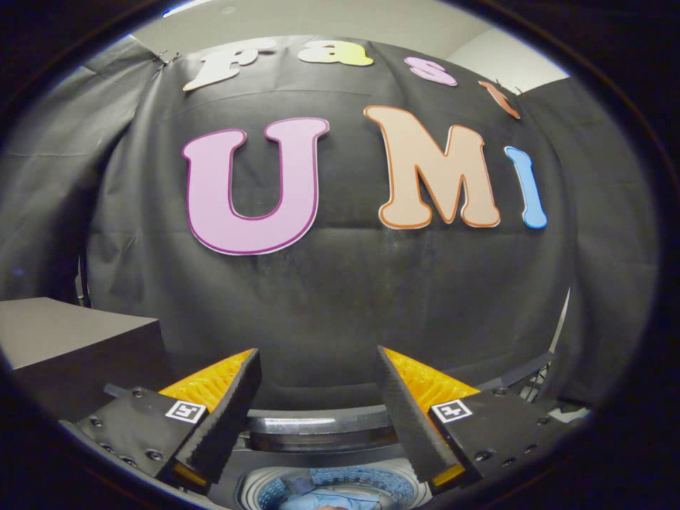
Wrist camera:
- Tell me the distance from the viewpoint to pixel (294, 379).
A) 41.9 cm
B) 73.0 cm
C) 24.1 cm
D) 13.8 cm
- A
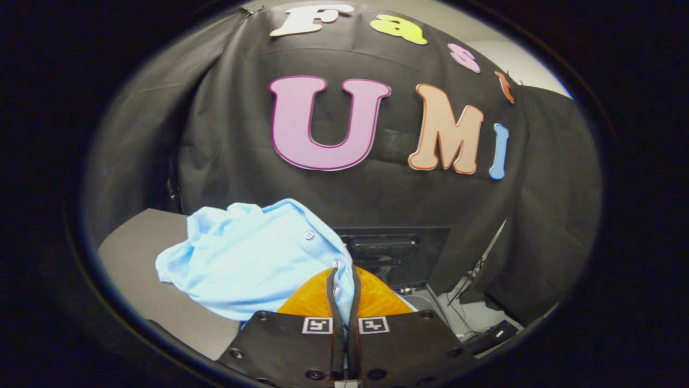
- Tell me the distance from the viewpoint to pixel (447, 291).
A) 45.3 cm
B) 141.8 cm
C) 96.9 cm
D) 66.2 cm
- C
